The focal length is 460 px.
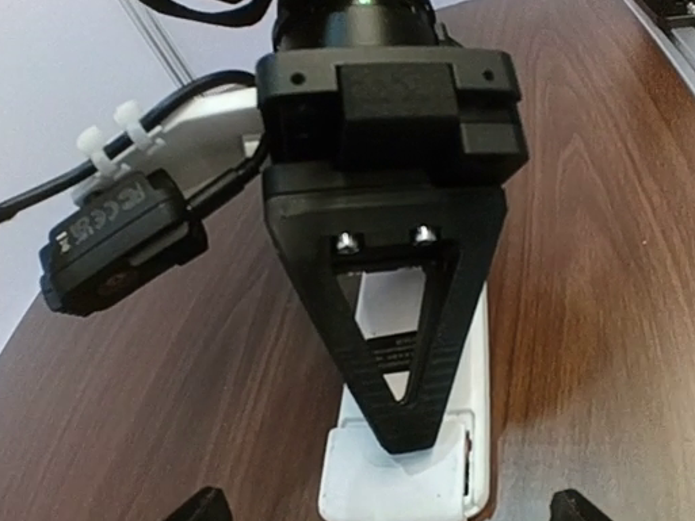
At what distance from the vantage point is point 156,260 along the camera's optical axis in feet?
0.420

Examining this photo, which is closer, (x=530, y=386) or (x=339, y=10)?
(x=339, y=10)

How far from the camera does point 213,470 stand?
18.8cm

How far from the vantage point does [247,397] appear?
0.211m

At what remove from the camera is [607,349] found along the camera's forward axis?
0.143 metres

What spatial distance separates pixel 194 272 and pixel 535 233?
0.235 metres

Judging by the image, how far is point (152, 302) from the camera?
0.325 m

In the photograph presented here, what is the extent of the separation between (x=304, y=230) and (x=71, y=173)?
0.235 feet

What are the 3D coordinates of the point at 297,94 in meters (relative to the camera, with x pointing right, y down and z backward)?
(-0.011, -0.037, -0.096)

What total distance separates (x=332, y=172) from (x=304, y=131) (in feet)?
0.046

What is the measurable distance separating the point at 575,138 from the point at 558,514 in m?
0.216

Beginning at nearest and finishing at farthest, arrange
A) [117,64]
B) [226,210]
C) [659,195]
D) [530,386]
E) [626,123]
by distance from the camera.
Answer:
[530,386] → [659,195] → [626,123] → [226,210] → [117,64]

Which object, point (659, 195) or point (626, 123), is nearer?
point (659, 195)

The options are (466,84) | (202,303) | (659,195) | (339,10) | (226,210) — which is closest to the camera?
(466,84)

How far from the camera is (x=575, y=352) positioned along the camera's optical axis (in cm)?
14.9

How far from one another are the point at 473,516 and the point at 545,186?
0.539ft

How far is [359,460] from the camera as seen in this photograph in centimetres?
14.0

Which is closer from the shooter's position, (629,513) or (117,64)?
(629,513)

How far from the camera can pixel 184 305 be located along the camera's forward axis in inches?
11.68

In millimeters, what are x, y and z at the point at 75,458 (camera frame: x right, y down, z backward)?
(-179, 124, -241)

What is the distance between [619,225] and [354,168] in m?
0.134

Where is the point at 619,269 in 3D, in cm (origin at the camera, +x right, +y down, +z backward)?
(11.1, 0.3, -16.3)

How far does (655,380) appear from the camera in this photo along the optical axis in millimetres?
126
